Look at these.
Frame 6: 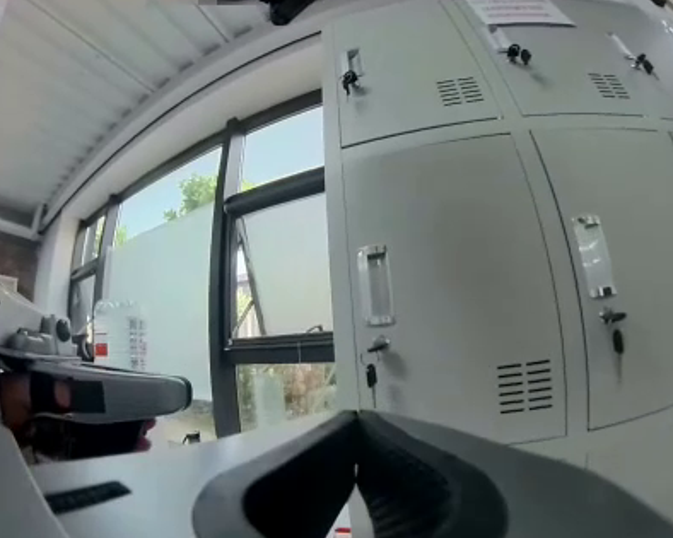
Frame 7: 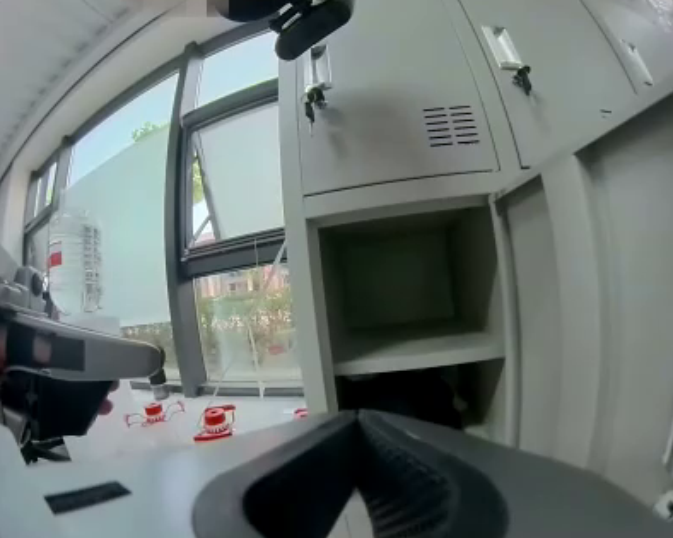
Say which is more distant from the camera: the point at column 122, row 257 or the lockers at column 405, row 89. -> Comparing the lockers at column 405, row 89 and the point at column 122, row 257, the more distant object is the point at column 122, row 257.
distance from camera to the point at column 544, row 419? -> The estimated depth of the point at column 544, row 419 from the camera is 0.21 m.
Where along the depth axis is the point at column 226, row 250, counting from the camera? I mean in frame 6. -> The depth at the point at column 226, row 250 is 1.39 m.
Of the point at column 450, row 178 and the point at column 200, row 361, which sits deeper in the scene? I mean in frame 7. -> When the point at column 450, row 178 and the point at column 200, row 361 are compared by camera distance, the farther is the point at column 200, row 361.
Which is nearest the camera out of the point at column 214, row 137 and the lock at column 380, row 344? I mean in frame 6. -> Of the point at column 214, row 137 and the lock at column 380, row 344, the camera is closer to the lock at column 380, row 344.
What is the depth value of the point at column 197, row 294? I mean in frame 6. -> From where the picture was taken, the point at column 197, row 294 is about 1.47 m away.
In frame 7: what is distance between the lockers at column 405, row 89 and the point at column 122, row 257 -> Between the lockers at column 405, row 89 and the point at column 122, row 257, the distance is 1.85 m.
